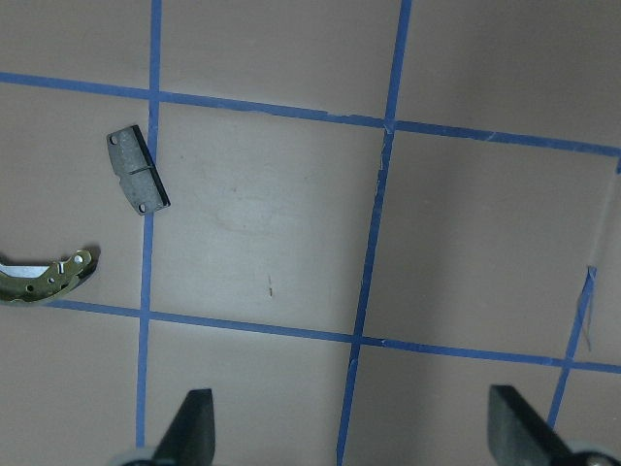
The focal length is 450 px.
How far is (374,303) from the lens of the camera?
0.498m

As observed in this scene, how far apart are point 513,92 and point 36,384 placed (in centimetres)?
61.9

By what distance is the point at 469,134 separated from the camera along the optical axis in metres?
0.456

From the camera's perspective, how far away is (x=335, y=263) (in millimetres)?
489

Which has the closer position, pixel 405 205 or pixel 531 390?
pixel 405 205

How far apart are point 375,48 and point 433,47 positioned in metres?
0.056

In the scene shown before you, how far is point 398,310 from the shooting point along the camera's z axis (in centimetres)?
49.9

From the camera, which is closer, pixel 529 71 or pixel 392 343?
pixel 529 71

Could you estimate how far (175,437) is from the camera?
0.115 m

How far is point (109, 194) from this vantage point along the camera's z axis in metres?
0.476

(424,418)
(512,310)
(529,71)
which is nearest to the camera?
(529,71)

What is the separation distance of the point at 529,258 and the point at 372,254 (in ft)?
0.554

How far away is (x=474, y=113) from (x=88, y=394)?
53.3 cm

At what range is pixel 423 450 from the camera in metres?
0.539

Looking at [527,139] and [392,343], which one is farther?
[392,343]

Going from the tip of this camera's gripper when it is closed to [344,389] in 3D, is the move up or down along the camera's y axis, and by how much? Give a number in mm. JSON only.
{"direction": "down", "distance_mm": 122}

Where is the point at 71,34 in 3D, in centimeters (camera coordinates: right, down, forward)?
(-23.8, -19.8, 44.2)

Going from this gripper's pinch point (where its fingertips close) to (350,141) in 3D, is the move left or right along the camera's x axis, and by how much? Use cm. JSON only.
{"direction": "right", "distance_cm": 2.6}

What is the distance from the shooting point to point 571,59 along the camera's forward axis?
1.440ft

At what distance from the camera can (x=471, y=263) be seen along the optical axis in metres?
0.486

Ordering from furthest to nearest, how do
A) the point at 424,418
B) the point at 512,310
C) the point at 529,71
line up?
the point at 424,418
the point at 512,310
the point at 529,71

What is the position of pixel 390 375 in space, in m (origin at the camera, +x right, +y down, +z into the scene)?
(0.089, 0.161, 0.517)

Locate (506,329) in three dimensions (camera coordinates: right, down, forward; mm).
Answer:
(216, 106, 502)

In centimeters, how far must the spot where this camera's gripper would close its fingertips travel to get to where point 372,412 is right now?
40.1

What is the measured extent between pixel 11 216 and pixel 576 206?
1.973ft

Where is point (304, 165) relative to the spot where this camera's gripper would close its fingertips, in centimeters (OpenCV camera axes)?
(-2.2, -12.9, 30.6)

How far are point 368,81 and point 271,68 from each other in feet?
0.318
